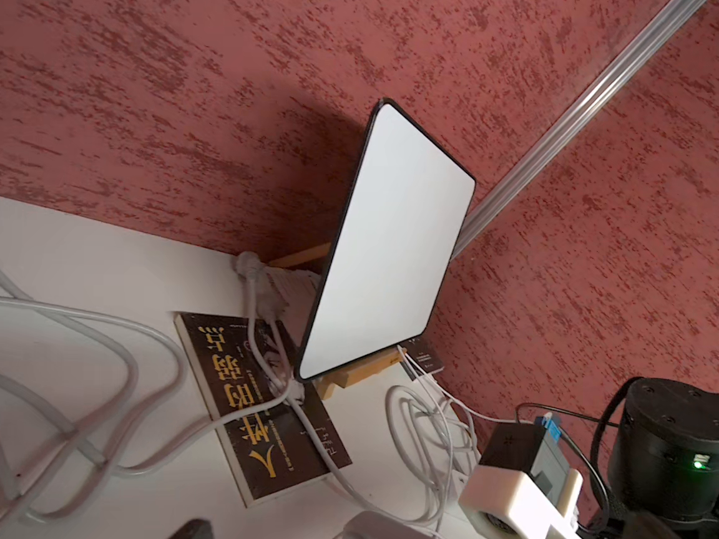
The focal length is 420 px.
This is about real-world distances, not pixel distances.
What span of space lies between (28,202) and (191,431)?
0.904 ft

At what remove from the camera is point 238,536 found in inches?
14.47

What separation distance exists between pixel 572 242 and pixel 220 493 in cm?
71.0

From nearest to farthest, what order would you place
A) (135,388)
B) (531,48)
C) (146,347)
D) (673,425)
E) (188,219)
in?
(673,425) → (135,388) → (146,347) → (188,219) → (531,48)

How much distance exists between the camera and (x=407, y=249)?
593 millimetres

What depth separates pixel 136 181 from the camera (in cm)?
51.4

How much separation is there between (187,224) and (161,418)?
0.857 feet

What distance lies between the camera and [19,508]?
0.283 m

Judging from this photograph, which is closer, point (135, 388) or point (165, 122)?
point (135, 388)

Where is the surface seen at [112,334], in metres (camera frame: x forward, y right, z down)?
(0.431, -0.228, 0.060)

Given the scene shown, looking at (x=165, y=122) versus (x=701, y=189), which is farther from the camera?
(x=701, y=189)

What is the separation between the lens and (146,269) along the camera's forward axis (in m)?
0.526

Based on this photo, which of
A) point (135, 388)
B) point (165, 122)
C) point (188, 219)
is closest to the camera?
point (135, 388)

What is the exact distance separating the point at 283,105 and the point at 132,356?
302 millimetres

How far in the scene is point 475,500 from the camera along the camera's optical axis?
0.175 meters

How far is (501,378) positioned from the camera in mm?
822

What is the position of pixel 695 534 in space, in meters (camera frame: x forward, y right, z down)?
(0.192, 0.179, 0.132)

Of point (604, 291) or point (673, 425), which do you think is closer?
point (673, 425)

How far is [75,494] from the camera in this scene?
31.9 centimetres

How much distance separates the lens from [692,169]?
0.671 metres

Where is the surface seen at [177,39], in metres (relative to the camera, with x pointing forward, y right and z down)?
(0.432, -0.163, -0.197)

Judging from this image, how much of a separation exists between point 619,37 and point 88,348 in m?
0.888

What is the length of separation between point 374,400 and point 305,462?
0.209m
